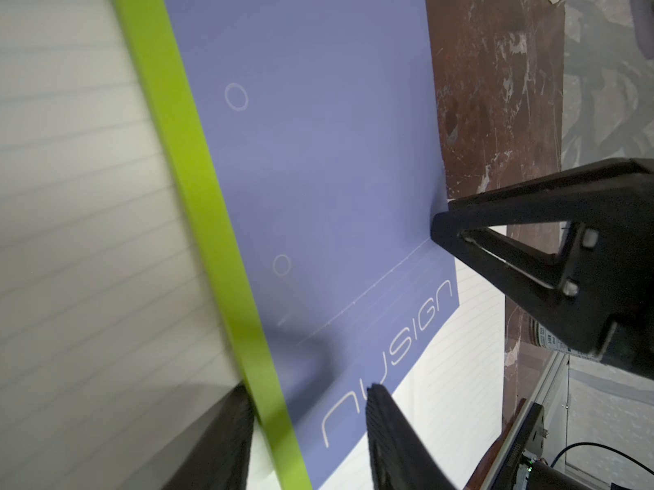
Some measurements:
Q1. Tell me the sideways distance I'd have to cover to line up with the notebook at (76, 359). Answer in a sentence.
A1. I'd say 0.06 m left.

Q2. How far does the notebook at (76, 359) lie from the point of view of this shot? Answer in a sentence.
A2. That's 0.06 m.

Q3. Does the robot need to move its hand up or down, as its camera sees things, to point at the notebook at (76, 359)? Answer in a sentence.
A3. It has to go up to point at the notebook at (76, 359).

